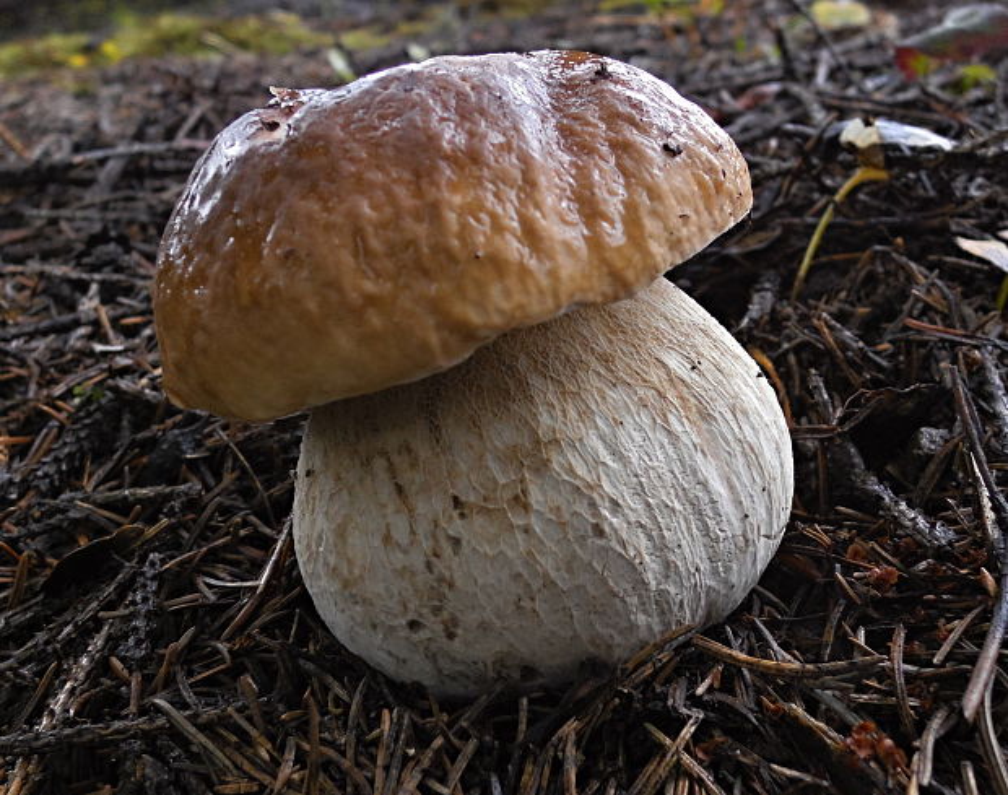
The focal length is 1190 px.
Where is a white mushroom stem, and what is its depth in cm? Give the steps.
Location: (543, 499)
Edges: (304, 577), (782, 417)
Span in the image = √((782 − 304)² + (577 − 417)²) = 504 px
True span ≈ 9.5 cm
Distance = focal length × true span / span in the image = 1190 × 9.5 / 504 = 22.4 cm
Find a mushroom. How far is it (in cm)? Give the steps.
Location: (486, 358)
Edges: (316, 90), (657, 636)
Span in the image = √((657 − 316)² + (636 − 90)²) = 644 px
True span ≈ 11.8 cm
Distance = focal length × true span / span in the image = 1190 × 11.8 / 644 = 21.8 cm
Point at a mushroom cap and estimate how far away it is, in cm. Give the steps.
Location: (428, 221)
Edges: (155, 309), (725, 134)
Span in the image = √((725 − 155)² + (309 − 134)²) = 596 px
True span ≈ 9.9 cm
Distance = focal length × true span / span in the image = 1190 × 9.9 / 596 = 19.8 cm
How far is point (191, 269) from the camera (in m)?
0.205
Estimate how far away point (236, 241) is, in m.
0.200
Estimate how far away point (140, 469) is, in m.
0.300
